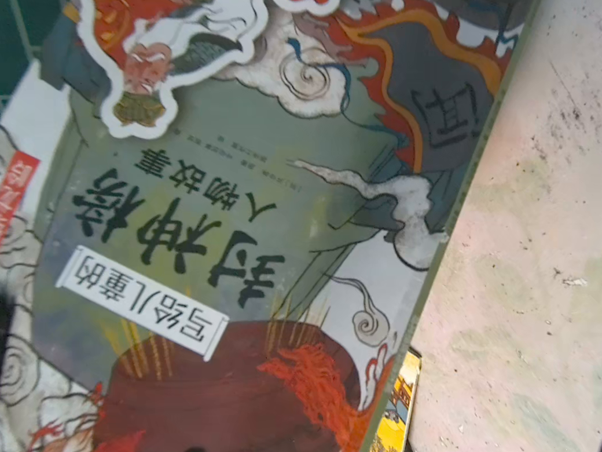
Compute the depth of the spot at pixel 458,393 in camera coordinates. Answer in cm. Around 25.7 cm.
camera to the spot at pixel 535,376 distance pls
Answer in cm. Around 19.6 cm.
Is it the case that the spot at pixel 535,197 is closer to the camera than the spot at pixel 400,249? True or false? False.
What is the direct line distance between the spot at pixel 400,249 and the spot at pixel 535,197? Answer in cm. Around 10.0 cm.
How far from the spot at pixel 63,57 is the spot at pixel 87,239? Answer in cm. Around 7.3 cm.
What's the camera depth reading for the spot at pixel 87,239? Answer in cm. Around 16.7 cm.
